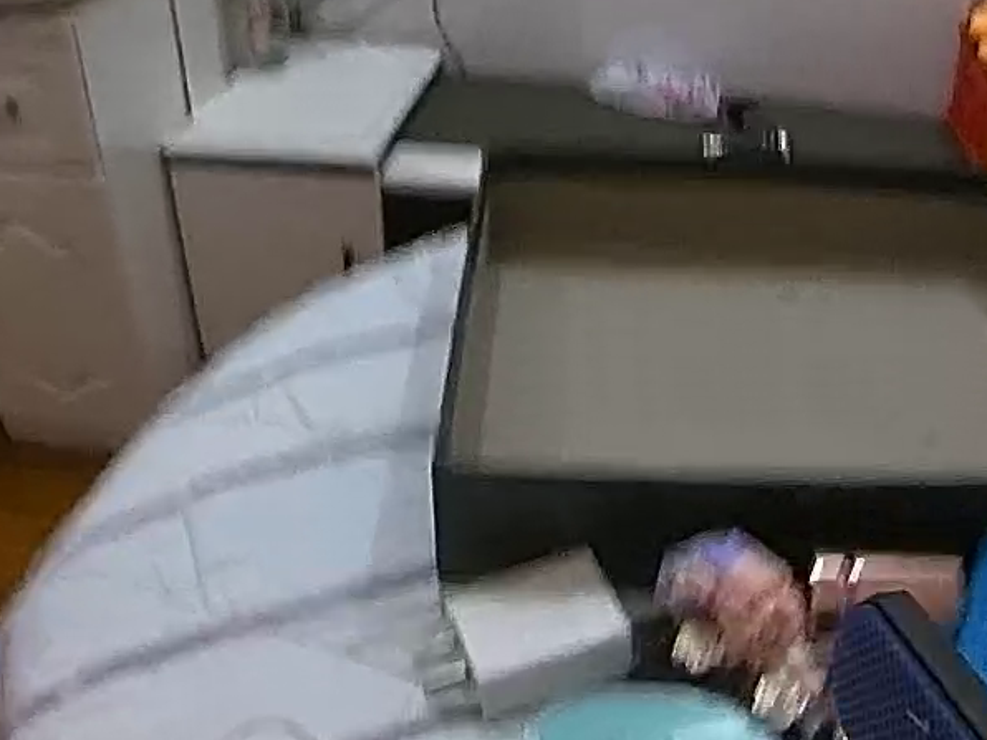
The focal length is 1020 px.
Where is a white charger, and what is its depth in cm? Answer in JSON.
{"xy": [540, 633], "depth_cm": 29.6}
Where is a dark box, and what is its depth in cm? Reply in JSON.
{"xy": [799, 356], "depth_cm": 43.1}
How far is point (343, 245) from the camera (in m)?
1.347
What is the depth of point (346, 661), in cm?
31.1
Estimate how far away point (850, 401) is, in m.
0.404
